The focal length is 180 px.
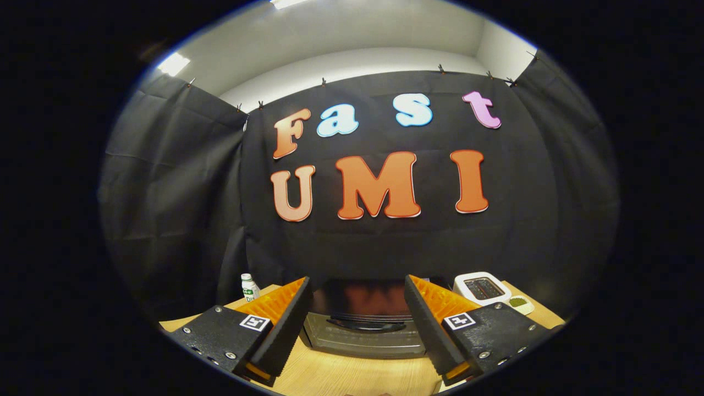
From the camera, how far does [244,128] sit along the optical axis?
102.6 centimetres

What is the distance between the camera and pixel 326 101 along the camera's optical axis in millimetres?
834

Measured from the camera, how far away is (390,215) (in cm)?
68.1

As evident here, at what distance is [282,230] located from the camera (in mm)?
823

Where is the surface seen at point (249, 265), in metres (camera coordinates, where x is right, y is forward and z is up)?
(-0.635, 0.869, -0.405)

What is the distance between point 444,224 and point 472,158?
1.108ft

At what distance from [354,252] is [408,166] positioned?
45.0cm

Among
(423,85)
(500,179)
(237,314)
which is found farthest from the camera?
(423,85)

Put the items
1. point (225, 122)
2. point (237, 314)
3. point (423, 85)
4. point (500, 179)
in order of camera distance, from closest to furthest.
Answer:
1. point (237, 314)
2. point (500, 179)
3. point (423, 85)
4. point (225, 122)

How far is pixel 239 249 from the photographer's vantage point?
2.727 feet

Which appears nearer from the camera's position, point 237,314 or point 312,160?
point 237,314

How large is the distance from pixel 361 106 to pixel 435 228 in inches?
28.58

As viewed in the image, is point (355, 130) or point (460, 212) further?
point (355, 130)

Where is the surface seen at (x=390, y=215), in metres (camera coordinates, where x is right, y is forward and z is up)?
(0.126, 0.680, -0.044)

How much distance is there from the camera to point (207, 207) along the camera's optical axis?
713 mm

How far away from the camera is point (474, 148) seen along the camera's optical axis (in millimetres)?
607

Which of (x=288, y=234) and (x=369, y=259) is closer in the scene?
(x=369, y=259)

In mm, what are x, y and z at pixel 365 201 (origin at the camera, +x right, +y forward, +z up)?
(30, 712, 20)

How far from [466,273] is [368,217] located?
1.600ft

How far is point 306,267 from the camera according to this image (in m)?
0.77

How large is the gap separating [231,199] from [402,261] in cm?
97.0

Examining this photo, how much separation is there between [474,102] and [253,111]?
57.26 inches

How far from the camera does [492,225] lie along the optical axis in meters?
0.57
